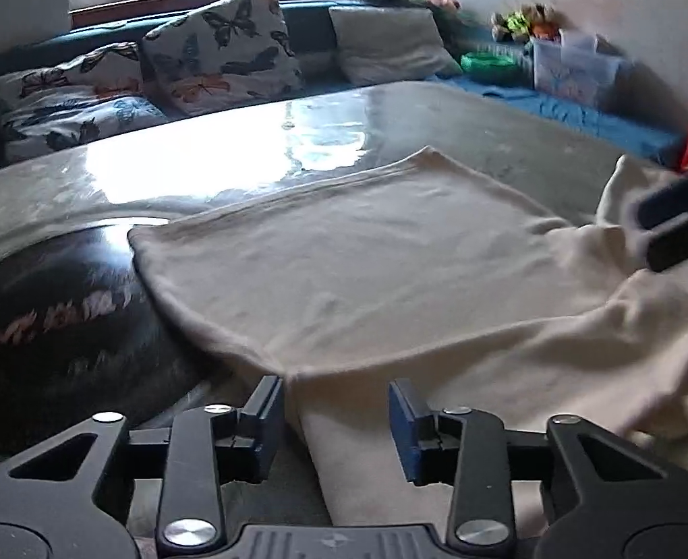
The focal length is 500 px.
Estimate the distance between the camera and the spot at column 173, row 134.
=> 55 centimeters
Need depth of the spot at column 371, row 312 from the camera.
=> 27 centimeters
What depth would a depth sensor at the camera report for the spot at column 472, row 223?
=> 35 centimeters
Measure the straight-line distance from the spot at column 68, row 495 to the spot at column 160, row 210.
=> 35 centimeters
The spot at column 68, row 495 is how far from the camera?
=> 6 centimeters
